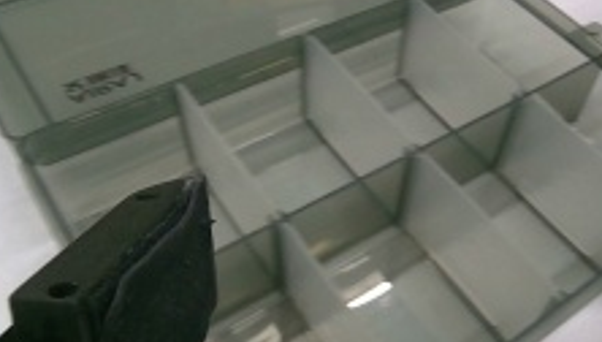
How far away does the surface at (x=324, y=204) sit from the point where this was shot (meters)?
0.170 meters
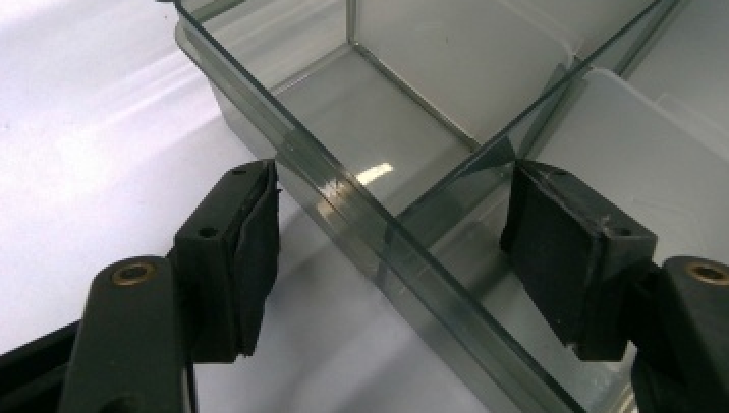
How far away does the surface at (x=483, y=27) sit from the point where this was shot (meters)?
0.092 meters
